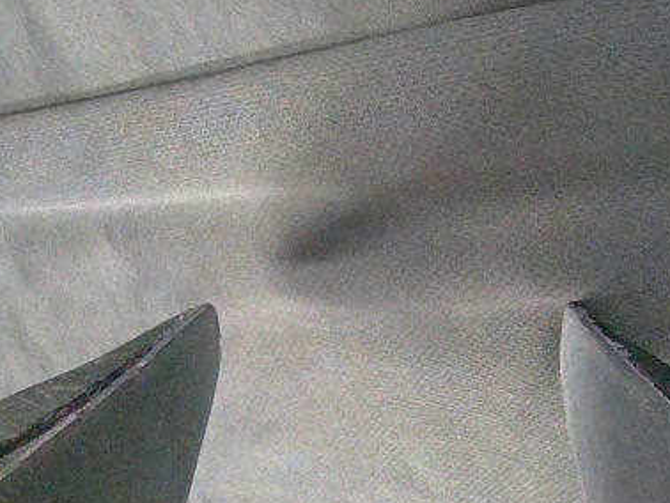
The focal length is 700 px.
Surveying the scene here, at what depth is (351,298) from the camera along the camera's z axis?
0.162m

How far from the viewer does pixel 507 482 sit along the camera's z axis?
0.178 m

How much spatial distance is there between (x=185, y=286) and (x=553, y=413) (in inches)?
3.80

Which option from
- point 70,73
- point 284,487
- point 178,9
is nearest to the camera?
point 178,9

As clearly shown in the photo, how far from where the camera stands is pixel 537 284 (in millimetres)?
139

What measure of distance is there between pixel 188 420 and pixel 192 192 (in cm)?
5.4

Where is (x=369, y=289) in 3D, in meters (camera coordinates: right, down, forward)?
(0.008, 0.009, 0.158)

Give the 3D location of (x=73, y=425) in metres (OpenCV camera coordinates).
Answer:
(-0.032, 0.022, 0.091)

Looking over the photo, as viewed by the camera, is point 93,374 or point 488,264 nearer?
point 93,374

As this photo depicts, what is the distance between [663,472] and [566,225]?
56mm

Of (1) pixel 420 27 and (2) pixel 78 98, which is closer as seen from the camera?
(1) pixel 420 27

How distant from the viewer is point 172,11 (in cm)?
13.7

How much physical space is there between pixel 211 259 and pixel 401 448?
0.233 ft

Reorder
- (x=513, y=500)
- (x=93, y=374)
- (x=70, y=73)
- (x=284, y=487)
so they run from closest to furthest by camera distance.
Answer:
(x=93, y=374) → (x=70, y=73) → (x=513, y=500) → (x=284, y=487)

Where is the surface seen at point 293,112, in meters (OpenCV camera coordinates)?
(-0.008, -0.028, 0.139)

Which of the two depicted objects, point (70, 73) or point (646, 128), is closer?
point (646, 128)

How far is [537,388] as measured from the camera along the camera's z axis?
0.156 m

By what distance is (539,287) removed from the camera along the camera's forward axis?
0.458ft

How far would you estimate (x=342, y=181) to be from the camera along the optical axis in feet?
0.473

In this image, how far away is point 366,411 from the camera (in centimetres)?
18.4

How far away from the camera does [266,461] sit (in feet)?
0.705

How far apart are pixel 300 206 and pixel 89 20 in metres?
0.057

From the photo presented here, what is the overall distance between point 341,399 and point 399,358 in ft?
0.085
